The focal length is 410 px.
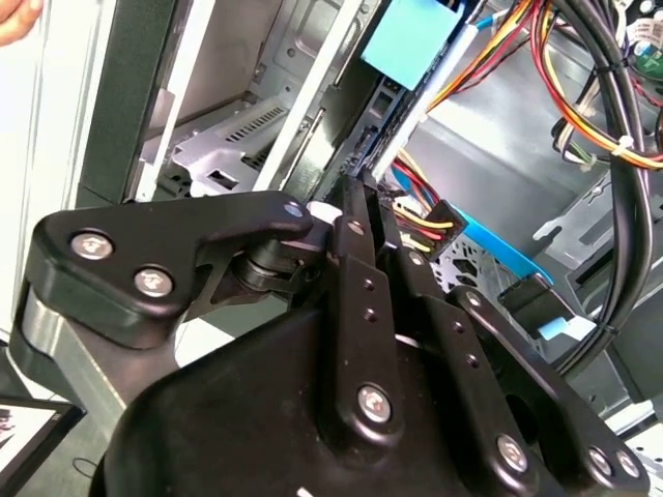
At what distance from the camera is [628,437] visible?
0.19m

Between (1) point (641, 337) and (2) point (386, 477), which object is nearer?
(2) point (386, 477)

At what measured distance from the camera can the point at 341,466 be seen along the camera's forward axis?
6.0 cm

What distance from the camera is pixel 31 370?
0.267 ft

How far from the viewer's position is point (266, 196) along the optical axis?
115mm

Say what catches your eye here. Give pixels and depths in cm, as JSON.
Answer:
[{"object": "disk", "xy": [358, 136], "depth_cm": 15.3}]

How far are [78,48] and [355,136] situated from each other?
0.29 metres

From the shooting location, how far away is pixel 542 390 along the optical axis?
9.5 centimetres

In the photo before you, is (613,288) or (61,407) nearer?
(613,288)

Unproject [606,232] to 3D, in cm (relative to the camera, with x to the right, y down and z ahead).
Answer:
(16.6, -0.8, 24.3)

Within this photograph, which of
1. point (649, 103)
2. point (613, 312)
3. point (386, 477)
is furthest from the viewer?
point (649, 103)

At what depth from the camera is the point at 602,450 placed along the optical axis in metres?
0.08

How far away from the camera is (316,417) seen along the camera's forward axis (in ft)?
0.22

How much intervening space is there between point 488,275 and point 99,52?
1.113 ft

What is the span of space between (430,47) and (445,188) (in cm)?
19.0

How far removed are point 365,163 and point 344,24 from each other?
0.05 meters

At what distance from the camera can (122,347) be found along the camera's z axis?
7.1 centimetres

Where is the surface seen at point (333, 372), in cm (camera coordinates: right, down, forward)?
(0.0, 2.1, 6.9)
